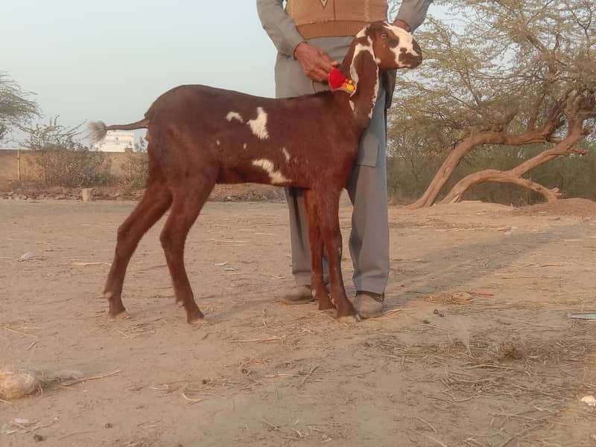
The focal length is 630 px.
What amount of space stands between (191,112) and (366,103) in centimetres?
104

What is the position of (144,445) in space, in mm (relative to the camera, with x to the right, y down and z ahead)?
(-485, 702, 1981)

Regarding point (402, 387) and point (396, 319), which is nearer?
point (402, 387)

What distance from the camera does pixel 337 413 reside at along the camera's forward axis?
2.24 m

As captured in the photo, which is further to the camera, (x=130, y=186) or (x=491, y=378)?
(x=130, y=186)

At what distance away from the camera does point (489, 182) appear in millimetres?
18031

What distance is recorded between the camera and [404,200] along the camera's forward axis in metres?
18.2

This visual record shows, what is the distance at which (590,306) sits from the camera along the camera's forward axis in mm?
3891

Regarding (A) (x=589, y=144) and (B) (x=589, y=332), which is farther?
(A) (x=589, y=144)

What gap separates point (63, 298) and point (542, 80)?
12874mm

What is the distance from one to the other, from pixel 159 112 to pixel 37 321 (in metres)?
1.37

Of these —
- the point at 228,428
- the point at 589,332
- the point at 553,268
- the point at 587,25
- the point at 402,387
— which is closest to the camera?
the point at 228,428

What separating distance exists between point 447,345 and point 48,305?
2.47 metres

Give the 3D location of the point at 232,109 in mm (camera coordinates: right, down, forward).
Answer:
(-377, -650, 3578)

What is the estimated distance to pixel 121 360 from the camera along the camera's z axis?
286cm

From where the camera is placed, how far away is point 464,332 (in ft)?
10.7

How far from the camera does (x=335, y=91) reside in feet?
12.4

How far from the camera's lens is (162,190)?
146 inches

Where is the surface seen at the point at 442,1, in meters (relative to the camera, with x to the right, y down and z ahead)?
(3.39, -5.18, 14.62)

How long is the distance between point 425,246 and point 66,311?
14.5 ft

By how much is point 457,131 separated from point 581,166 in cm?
385

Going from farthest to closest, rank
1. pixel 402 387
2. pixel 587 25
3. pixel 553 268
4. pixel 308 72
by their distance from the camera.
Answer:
pixel 587 25, pixel 553 268, pixel 308 72, pixel 402 387

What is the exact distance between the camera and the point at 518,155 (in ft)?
58.8
